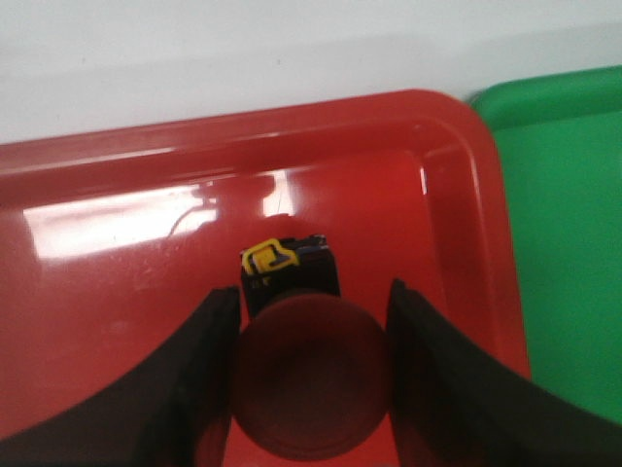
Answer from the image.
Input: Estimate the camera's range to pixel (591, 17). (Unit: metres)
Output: about 0.246m
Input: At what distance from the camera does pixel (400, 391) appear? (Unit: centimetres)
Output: about 10.5cm
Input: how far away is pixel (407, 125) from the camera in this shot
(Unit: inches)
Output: about 8.1in
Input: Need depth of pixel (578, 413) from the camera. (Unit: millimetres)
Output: about 66mm
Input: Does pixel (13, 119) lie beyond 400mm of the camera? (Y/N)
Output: N
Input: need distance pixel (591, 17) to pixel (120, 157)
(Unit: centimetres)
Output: about 23.8cm
